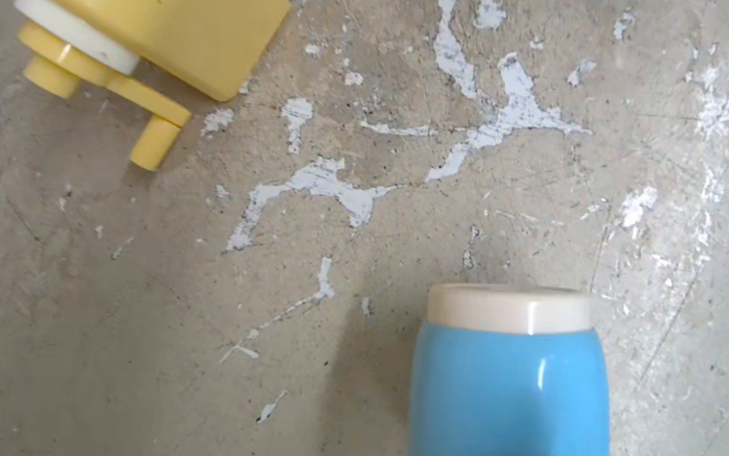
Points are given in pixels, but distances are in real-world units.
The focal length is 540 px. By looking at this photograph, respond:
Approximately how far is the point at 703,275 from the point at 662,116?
0.064 metres

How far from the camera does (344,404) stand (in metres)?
0.229

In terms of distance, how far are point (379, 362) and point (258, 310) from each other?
5.4 cm

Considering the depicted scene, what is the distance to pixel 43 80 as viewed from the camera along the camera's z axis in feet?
0.594

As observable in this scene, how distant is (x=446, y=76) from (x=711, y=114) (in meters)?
0.113

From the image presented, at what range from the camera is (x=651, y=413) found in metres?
0.206

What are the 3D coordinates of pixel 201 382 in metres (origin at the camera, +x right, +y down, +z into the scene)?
(-0.064, 0.058, 0.240)

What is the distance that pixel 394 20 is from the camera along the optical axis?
0.233m

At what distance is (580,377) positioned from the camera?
139mm

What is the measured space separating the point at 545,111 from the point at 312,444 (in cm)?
16.0

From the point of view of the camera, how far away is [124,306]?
0.814 feet

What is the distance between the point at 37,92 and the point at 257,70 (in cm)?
9.8

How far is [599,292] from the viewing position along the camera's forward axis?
0.212 meters

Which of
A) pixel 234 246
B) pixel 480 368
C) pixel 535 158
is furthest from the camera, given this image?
pixel 234 246

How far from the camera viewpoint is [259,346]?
236 millimetres

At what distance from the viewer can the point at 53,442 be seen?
250 millimetres

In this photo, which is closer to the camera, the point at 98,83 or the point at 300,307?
the point at 98,83

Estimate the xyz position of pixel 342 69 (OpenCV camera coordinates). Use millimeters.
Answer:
(-8, -65, 236)

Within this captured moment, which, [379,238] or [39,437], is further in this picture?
[39,437]

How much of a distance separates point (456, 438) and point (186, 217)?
0.154 m

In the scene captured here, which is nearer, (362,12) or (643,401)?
(643,401)

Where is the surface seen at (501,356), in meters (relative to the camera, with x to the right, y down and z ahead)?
(0.035, 0.030, 0.136)

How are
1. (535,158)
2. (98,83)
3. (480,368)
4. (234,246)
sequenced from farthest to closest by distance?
(234,246)
(535,158)
(98,83)
(480,368)
